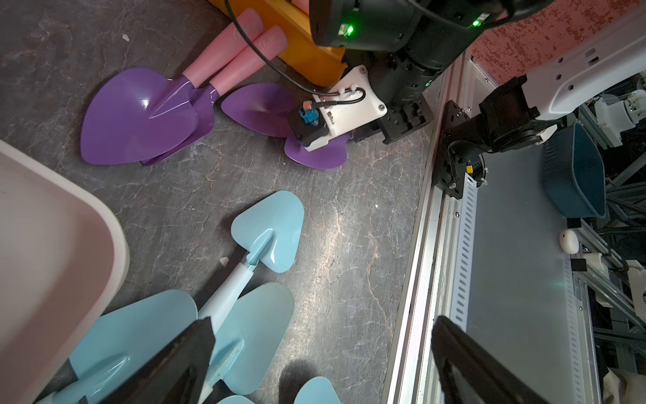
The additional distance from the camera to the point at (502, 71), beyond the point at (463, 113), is 11.2 cm.
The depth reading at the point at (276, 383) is 22.7 cm.
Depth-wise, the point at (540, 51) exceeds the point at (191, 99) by 29.2 cm.
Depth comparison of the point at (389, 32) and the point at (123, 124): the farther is the point at (123, 124).
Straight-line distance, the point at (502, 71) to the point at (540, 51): 7.4 cm.
